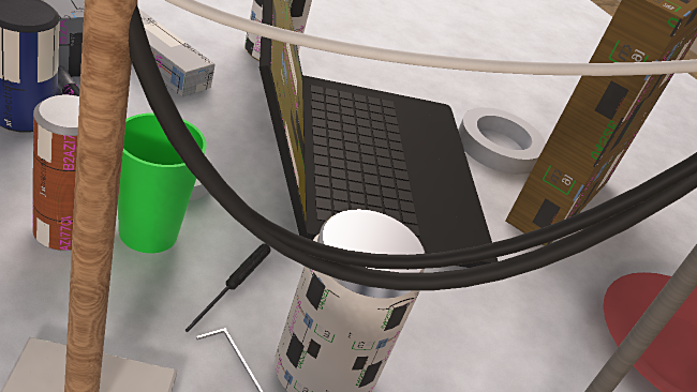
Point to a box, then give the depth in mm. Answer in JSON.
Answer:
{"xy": [617, 101], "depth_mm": 747}

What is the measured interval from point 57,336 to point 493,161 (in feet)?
1.86

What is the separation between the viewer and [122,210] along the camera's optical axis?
66.2 cm

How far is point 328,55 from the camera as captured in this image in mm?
1075

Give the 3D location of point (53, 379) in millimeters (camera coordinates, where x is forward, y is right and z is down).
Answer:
(545, -215, 134)

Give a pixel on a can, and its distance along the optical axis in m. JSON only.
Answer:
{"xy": [20, 59], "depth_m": 0.714}

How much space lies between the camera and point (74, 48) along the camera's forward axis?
846mm

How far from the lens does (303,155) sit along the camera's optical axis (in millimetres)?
830

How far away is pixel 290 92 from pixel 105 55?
0.43 m

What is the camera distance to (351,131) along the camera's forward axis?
913mm

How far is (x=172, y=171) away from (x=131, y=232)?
0.09m

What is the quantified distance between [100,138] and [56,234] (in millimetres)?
302

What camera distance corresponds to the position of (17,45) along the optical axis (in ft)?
2.31

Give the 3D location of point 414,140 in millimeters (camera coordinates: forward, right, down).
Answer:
(936, 81, -68)

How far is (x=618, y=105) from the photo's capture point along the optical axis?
0.75 meters

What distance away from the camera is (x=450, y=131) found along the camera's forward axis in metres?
0.98

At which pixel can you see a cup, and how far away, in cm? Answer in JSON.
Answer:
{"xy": [152, 185], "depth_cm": 62.7}
